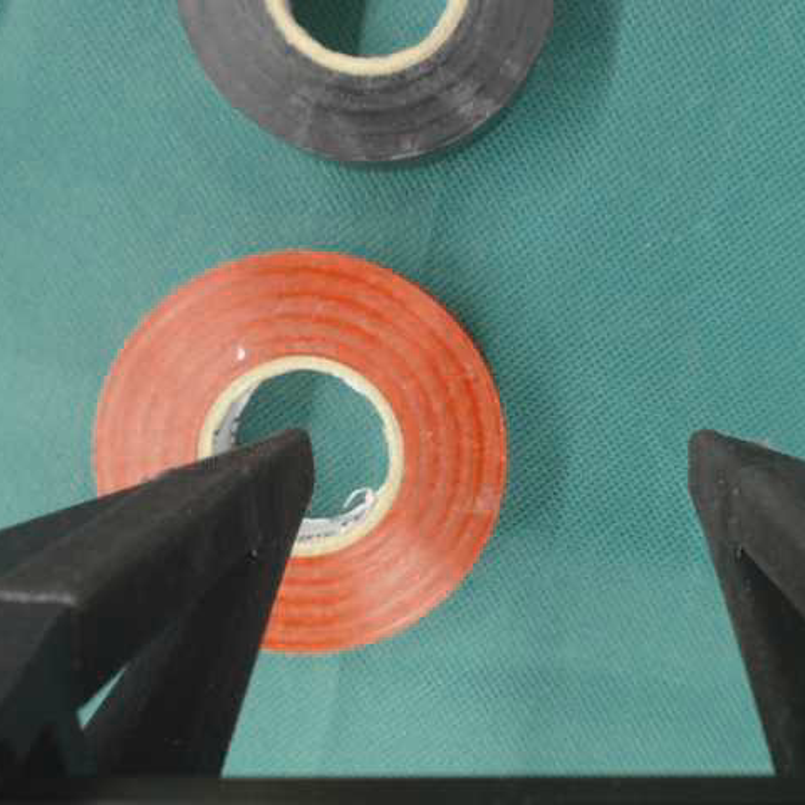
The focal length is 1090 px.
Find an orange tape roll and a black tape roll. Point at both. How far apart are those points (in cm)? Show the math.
Orange tape roll: pixel (264, 317), depth ≈ 19.0 cm
Black tape roll: pixel (322, 99), depth ≈ 18.5 cm
Difference in the image plane ≈ 3.8 cm
Depth difference = 19.0 - 18.5 = 0.5 cm
Distance = sqrt(difference in the image plane^2 + depth difference^2) = sqrt(3.8^2 + 0.5^2) = 3.8 cm
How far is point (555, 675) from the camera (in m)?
0.215
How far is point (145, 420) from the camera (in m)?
0.191
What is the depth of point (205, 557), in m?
0.115
